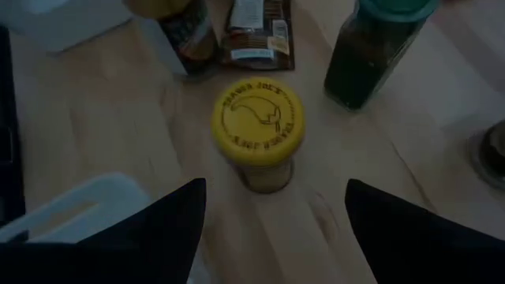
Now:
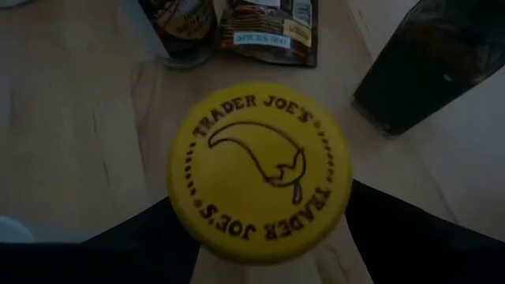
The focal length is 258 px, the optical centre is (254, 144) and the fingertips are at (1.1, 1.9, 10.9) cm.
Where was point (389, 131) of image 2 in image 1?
[350, 106]
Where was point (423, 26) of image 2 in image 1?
[350, 35]
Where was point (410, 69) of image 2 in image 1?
[350, 61]
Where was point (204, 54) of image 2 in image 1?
[211, 69]
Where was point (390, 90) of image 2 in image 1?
[343, 77]
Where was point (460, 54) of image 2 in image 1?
[373, 49]
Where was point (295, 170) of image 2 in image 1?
[276, 116]
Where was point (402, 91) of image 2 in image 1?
[350, 76]
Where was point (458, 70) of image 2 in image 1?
[374, 58]
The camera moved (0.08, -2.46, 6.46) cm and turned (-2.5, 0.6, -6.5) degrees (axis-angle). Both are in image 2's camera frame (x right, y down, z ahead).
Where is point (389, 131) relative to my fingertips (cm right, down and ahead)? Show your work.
Match in image 1: (350, 106)
Lens distortion: small
Without the rotation = (350, 106) rotated by (2.5, -0.6, 6.5) degrees = (352, 106)
Parallax in x = 352 - 389 = -37 px
Pixels from centre = 352 - 254 = 98 px
Depth = (focal length * move right - pixels from centre * move ahead) / parallax = (258 * 0.08 - 98 * 6.46) / (-37) = (20.64 - 633.08) / (-37) = -612.44 / (-37) = 16.6 cm
Right of the camera = (x - centre x) * depth / focal length = (389 - 254) * 16.6 / 258 = 8.7 cm
Down from the camera = (y - centre y) * depth / focal length = (131 - 144) * 16.6 / 258 = -0.8 cm
From the fingertips = (right, down, depth) - fingertips = (8.7, -0.8, 16.6) - (1.1, 1.9, 10.9) = (7.6, -2.7, 5.7) cm
Would closing now pinch that exact spot? no
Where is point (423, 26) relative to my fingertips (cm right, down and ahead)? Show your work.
Match in image 1: (350, 35)
Lens distortion: small
Without the rotation = (350, 35) rotated by (2.5, -0.6, 6.5) degrees = (361, 34)
Parallax in x = 361 - 423 = -62 px
Pixels from centre = 361 - 254 = 107 px
Depth = (focal length * move right - pixels from centre * move ahead) / parallax = (258 * 0.08 - 107 * 6.46) / (-62) = (20.64 - 691.22) / (-62) = -670.58 / (-62) = 10.8 cm
Right of the camera = (x - centre x) * depth / focal length = (423 - 254) * 10.8 / 258 = 7.1 cm
Down from the camera = (y - centre y) * depth / focal length = (26 - 144) * 10.8 / 258 = -4.9 cm
From the fingertips = (right, down, depth) - fingertips = (7.1, -4.9, 10.8) - (1.1, 1.9, 10.9) = (6.0, -6.8, -0.1) cm
Would closing now pinch that exact spot? no
